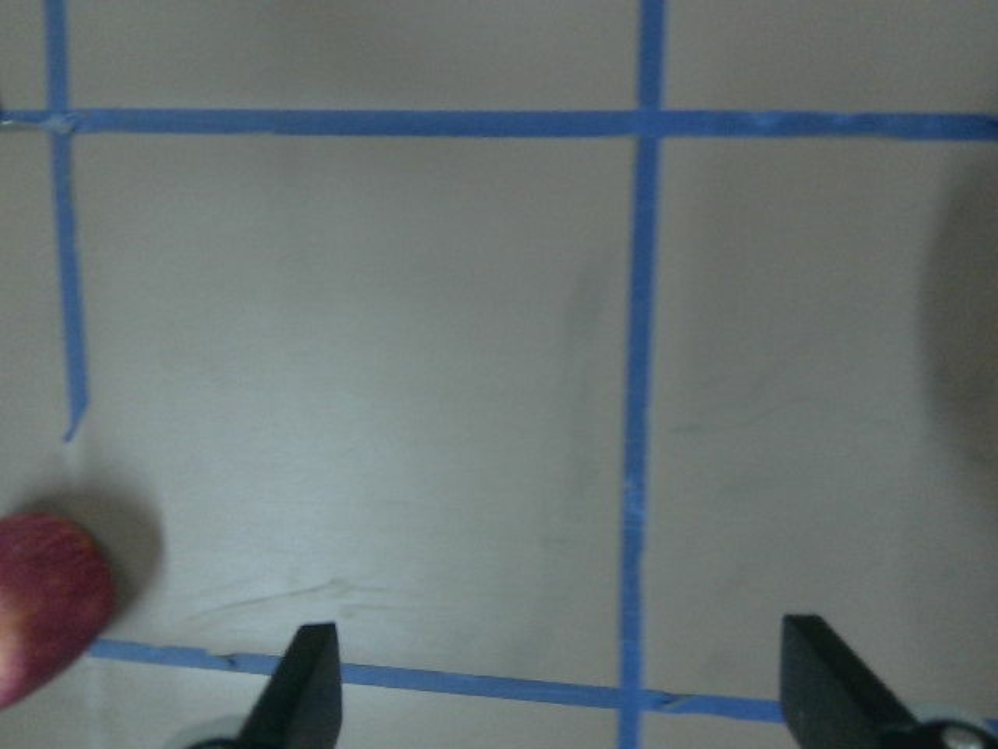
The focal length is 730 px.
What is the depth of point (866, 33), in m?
0.259
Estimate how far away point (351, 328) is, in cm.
29.9
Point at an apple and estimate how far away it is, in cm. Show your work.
Pixel: (56, 585)
Opposite edges: (57, 517), (57, 674)
Size in pixels = 674 - 517 = 157 px
True size ≈ 6.7 cm
Depth = focal length × true size / size in pixels = 730 × 6.7 / 157 = 31.2 cm
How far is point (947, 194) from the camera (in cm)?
26.4
